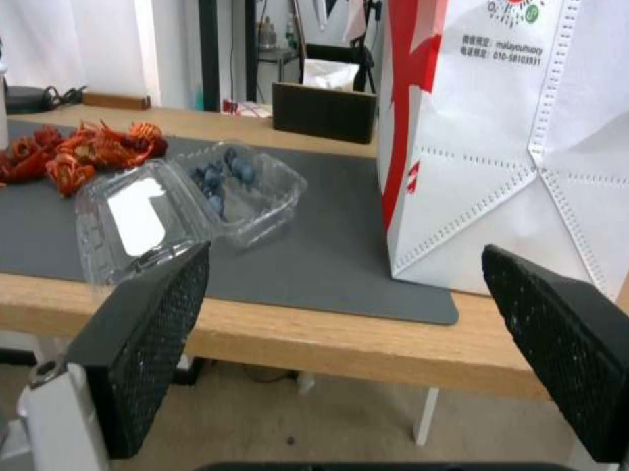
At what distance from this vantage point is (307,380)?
3.975 ft

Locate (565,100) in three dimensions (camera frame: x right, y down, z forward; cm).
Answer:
(18.6, -7.5, 23.8)

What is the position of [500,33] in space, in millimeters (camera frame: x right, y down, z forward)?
(132, -108, 230)

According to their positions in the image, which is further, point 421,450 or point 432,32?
point 421,450

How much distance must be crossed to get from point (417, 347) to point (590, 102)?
185mm

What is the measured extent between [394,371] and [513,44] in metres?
0.197

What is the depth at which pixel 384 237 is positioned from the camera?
372 millimetres

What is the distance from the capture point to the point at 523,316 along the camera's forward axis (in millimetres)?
97

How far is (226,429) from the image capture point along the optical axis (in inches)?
41.74

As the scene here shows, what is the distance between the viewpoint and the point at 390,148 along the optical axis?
0.337 meters

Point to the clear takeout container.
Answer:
(245, 182)

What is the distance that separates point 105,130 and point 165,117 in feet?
1.013

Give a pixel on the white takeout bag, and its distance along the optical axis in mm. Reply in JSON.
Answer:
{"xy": [518, 142], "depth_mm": 251}

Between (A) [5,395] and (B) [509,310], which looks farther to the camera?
(A) [5,395]

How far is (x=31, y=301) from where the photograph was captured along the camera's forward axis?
0.256 meters

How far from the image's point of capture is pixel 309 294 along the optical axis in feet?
0.928

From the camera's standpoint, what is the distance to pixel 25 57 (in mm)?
842

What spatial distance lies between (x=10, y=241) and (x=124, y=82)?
0.612 metres

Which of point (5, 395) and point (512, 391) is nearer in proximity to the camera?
point (512, 391)
